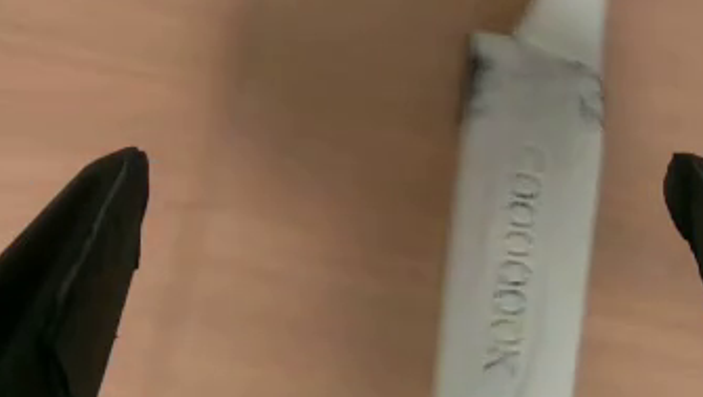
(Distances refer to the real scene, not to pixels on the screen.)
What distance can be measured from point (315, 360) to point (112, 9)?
0.436 ft

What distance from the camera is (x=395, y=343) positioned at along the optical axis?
203mm

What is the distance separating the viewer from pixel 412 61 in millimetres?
220

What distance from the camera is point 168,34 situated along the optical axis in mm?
226

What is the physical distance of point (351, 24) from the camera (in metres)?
0.223

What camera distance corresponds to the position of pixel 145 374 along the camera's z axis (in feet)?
0.675

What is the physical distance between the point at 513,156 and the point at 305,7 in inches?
3.31

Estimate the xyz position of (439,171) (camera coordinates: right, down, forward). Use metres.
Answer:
(0.027, -0.008, 0.212)

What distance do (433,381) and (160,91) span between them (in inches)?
4.90

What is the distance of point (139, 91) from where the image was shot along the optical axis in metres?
0.223

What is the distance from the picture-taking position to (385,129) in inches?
8.50

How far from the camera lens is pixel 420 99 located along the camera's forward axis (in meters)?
0.217

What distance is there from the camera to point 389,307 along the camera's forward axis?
0.206 metres

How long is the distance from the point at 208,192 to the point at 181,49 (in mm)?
49

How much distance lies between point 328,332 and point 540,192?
7.5 cm

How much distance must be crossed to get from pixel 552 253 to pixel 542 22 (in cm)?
7.2

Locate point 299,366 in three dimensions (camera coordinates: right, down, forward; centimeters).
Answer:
(-1.5, 5.0, 20.4)

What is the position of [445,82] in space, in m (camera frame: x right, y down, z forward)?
(0.030, -0.037, 0.218)
